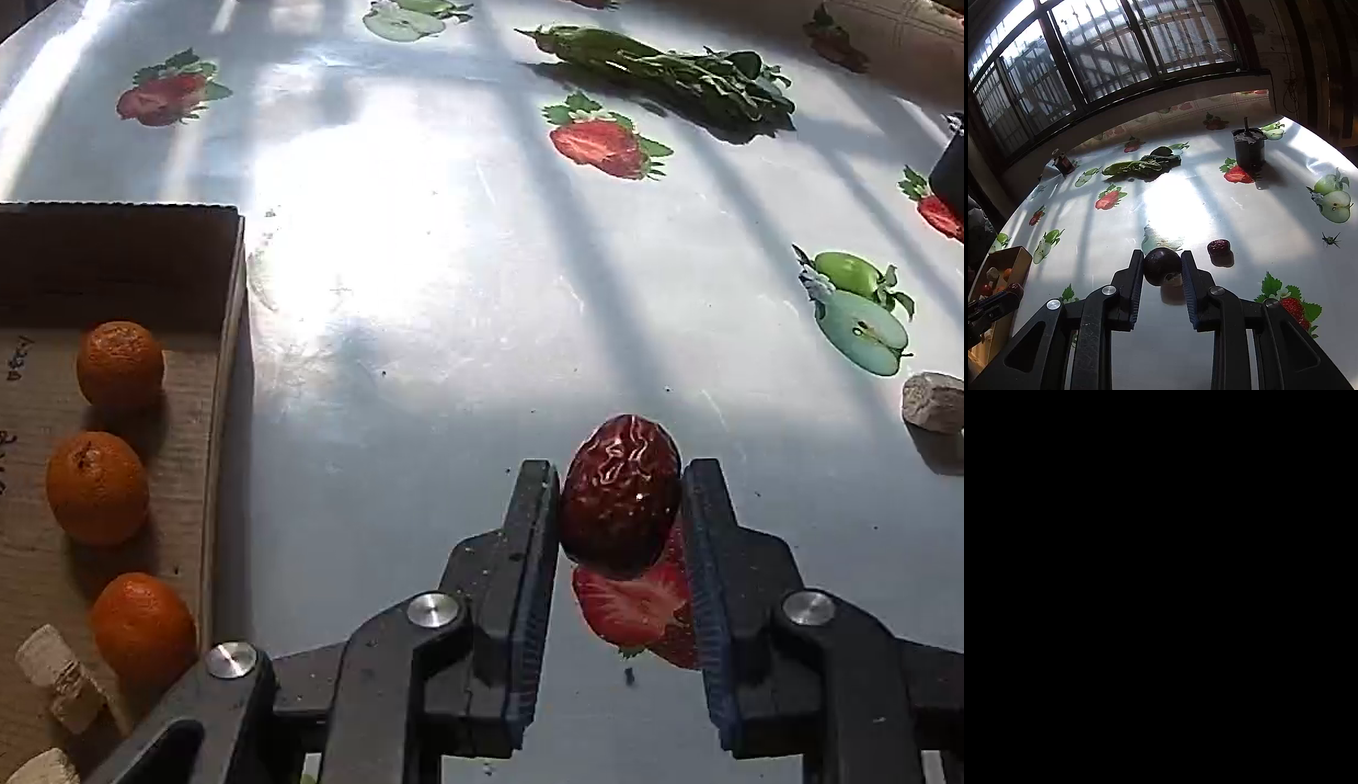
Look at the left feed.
What distance is there between the surface at (621, 284) and the wrinkled red jujube seen at (621, 492)? [cm] Format: JSON
=> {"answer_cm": 20.4}
What's the distance from my viewpoint to the wrinkled red jujube seen at (621, 492)? [cm] Format: JSON
=> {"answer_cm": 10.7}
I need to know which of the surface at (621, 284) and the surface at (657, 94) is farther from the camera. Format: JSON
=> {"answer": "surface at (657, 94)"}
How far into the scene is the surface at (283, 388), counting from the camera? [cm] Format: JSON
=> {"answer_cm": 24.3}
Tell me the distance from the camera to the surface at (833, 326). [cm] Format: JSON
=> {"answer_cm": 29.8}
What's the depth to the surface at (527, 667)? [cm] Format: JSON
=> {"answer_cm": 7.5}
Taking depth into account, what's the distance between the surface at (527, 667) and the surface at (701, 296)? [cm] Format: JSON
=> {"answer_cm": 25.4}
